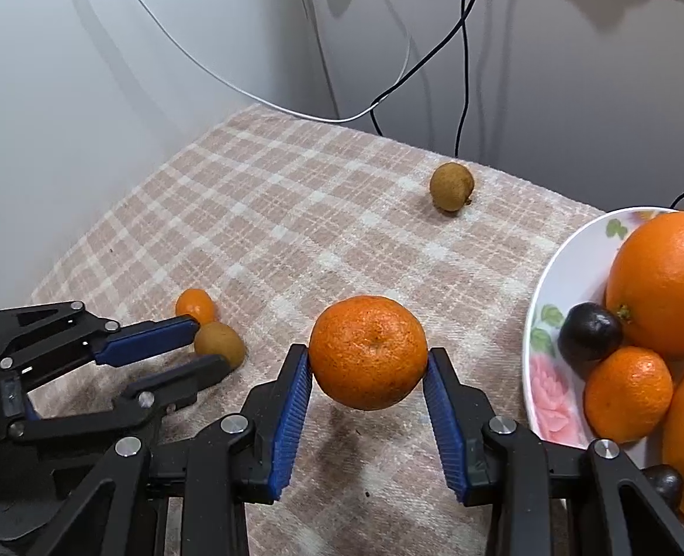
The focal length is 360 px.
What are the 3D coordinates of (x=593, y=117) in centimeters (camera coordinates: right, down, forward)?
(24.0, -15.3, 25.8)

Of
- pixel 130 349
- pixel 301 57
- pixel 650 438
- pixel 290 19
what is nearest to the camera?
pixel 650 438

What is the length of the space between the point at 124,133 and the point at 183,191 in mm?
107

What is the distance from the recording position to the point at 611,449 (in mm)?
59

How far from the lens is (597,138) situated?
10.61 inches

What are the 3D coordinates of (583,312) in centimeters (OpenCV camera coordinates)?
(9.0, 1.4, 11.2)

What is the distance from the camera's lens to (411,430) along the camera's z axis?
0.143 m

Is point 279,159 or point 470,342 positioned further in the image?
point 279,159

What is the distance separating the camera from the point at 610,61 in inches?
8.10

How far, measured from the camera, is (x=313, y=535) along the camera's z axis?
122mm

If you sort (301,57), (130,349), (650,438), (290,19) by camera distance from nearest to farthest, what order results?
(650,438)
(130,349)
(290,19)
(301,57)

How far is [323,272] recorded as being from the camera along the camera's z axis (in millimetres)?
207

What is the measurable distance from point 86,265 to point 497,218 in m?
0.338

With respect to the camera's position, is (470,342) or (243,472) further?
(470,342)

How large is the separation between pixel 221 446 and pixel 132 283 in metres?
0.218

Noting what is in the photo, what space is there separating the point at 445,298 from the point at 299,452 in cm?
10.3

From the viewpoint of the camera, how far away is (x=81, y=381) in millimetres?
194

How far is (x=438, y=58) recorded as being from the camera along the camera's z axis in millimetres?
335

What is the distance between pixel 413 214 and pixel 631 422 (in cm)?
16.9

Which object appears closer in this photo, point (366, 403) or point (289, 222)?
point (366, 403)

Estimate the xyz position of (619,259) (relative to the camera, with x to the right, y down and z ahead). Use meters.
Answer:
(0.116, -0.007, 0.118)

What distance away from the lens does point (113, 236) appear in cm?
29.0

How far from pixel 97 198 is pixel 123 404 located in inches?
11.08
